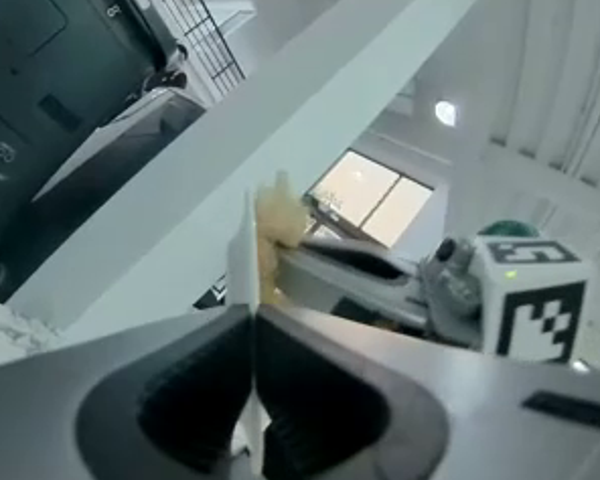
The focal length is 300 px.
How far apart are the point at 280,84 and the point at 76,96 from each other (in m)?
0.481

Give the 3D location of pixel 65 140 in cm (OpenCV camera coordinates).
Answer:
(-55.9, -21.1, 57.5)

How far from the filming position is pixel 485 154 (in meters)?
2.145

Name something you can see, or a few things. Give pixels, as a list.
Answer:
- plate [254,244]

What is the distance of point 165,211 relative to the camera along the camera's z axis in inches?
21.36

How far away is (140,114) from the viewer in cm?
97.4

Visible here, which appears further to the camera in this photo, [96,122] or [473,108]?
[473,108]

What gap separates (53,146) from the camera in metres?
0.559

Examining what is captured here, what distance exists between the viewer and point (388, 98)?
74.2 centimetres

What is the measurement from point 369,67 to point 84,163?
1.017 meters

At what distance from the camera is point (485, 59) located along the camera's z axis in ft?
4.998

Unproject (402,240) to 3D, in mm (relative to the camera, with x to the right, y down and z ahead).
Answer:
(1867, 41, 5655)

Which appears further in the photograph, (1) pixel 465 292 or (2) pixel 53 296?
(2) pixel 53 296

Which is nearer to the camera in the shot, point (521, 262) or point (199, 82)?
point (521, 262)

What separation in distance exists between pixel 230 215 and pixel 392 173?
6.390 meters

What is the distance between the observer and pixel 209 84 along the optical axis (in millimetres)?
5636

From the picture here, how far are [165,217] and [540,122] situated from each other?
230.7 centimetres

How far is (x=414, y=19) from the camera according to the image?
2.141 feet
